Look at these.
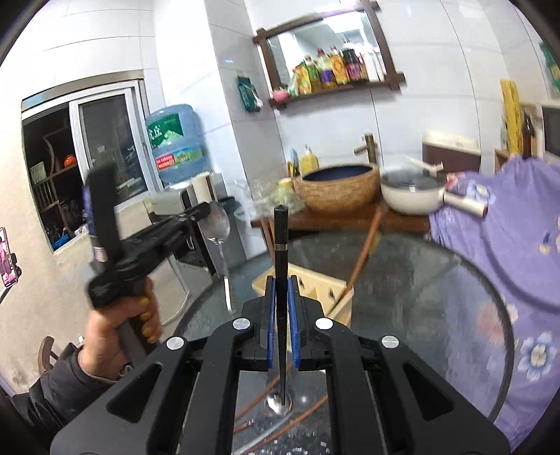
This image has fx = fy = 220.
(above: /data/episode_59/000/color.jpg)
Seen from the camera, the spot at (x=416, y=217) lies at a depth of 69 cm.
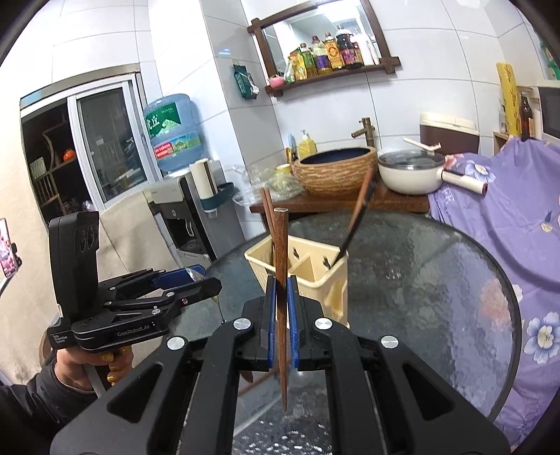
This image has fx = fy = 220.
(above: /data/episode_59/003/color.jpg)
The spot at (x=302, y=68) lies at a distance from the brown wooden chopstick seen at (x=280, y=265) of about 116 cm.
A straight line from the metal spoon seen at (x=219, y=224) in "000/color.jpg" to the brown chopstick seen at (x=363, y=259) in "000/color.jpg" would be 18 cm long.
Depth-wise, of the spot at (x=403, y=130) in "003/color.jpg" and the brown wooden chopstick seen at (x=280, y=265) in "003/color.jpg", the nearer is the brown wooden chopstick seen at (x=280, y=265) in "003/color.jpg".
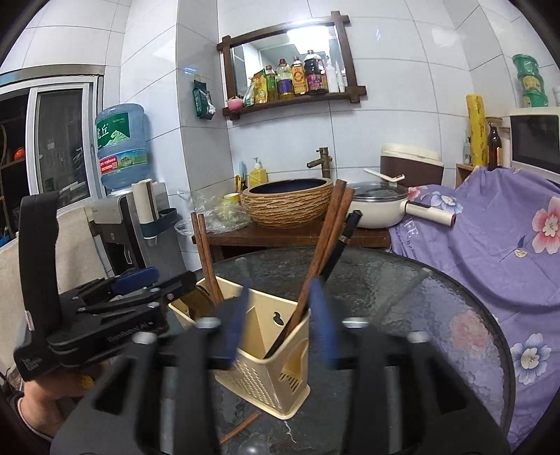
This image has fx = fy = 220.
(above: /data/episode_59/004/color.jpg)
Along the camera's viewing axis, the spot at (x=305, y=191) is 75 cm out.
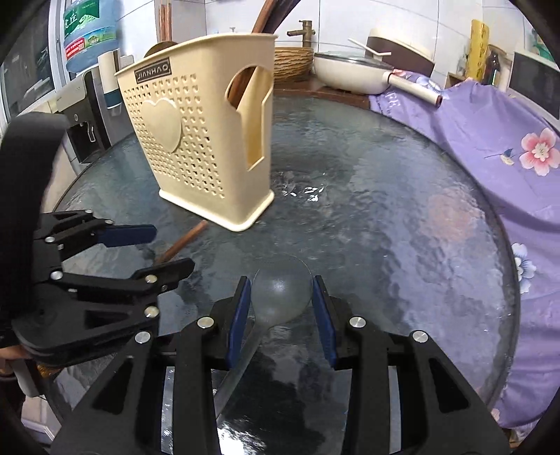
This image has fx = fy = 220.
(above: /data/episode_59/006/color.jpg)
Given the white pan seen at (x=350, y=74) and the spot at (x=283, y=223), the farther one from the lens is the white pan seen at (x=350, y=74).
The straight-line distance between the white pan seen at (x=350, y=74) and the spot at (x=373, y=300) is 65 cm.
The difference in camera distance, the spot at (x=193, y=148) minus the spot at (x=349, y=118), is -26 cm.
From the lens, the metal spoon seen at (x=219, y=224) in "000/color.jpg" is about 27 cm away.
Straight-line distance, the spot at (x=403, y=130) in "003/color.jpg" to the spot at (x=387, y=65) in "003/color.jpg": 36 cm.
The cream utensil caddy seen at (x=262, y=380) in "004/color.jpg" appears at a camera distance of 15 cm.
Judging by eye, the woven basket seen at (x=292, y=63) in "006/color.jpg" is 58 cm from the camera.
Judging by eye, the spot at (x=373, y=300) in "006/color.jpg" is 15 cm from the camera.
